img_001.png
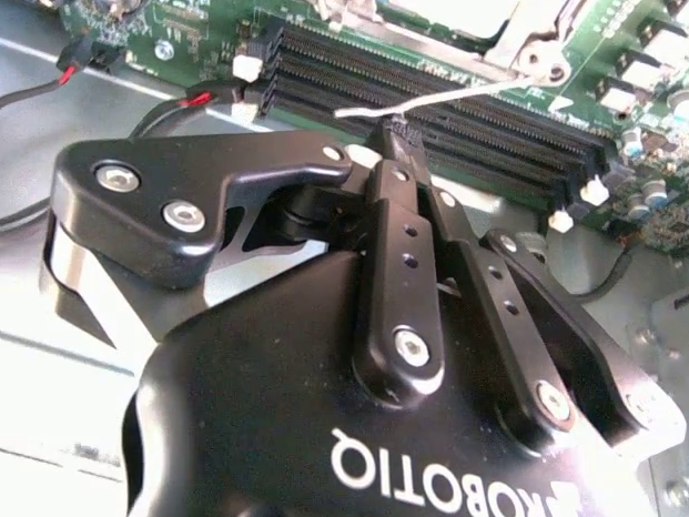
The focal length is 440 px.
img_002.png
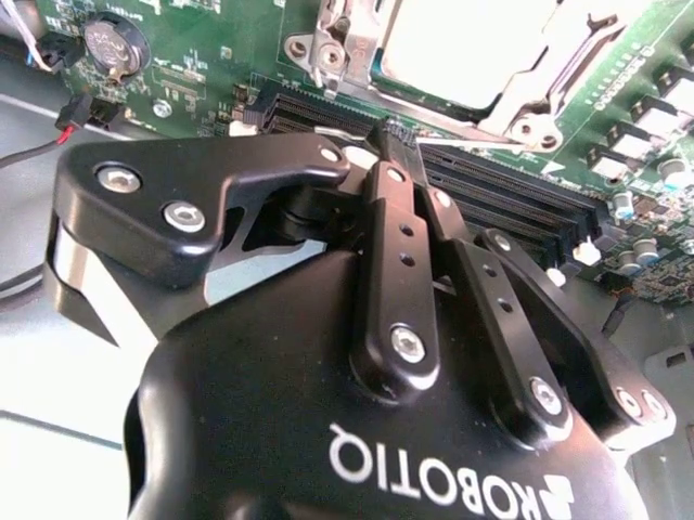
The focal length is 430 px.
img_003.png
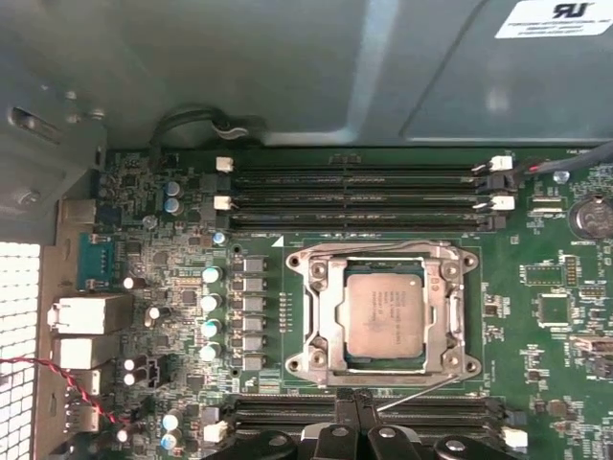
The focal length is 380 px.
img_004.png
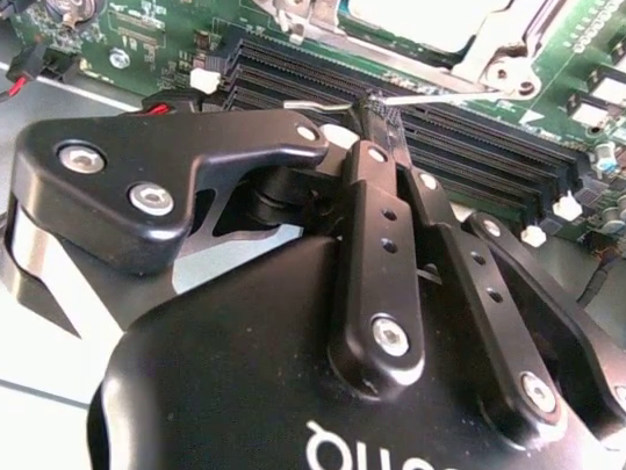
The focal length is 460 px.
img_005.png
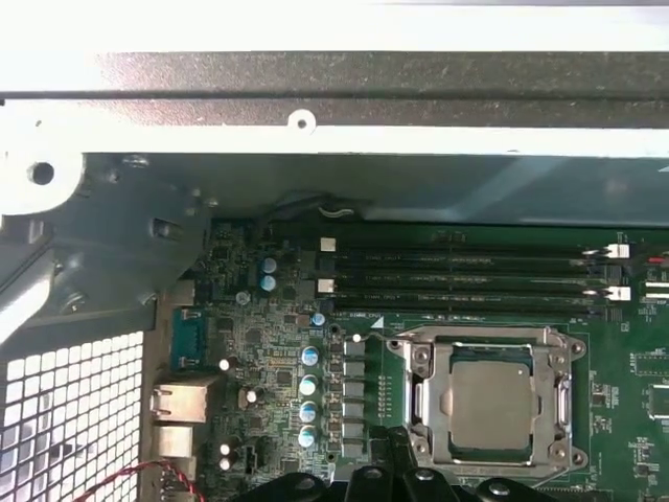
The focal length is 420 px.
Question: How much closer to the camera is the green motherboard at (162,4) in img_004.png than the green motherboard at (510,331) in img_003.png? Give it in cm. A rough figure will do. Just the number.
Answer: 4

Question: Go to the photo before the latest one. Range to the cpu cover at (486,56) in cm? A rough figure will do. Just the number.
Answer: 14

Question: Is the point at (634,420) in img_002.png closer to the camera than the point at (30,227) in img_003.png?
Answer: yes

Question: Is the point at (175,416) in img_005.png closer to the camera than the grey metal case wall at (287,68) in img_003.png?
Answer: no

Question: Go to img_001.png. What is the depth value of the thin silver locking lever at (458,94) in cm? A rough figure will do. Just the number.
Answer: 17

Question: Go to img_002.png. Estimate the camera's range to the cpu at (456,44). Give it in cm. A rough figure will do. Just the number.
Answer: 13

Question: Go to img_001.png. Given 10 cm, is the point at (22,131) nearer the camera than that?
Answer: no

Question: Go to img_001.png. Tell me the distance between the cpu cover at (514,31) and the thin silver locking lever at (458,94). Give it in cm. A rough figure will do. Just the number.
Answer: 3

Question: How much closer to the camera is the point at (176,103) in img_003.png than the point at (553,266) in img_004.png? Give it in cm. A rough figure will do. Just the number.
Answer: 4

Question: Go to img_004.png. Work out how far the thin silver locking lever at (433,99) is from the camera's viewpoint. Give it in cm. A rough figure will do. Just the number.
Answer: 17

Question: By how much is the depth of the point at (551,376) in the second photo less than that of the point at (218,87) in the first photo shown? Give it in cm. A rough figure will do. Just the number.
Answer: 10

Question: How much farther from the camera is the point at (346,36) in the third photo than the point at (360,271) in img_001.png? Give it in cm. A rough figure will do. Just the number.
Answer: 4

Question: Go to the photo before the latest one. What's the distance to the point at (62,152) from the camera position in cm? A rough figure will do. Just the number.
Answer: 7

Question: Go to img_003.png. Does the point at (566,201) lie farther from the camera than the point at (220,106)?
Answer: yes

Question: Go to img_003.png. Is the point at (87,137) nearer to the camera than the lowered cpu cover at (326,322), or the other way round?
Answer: point at (87,137)

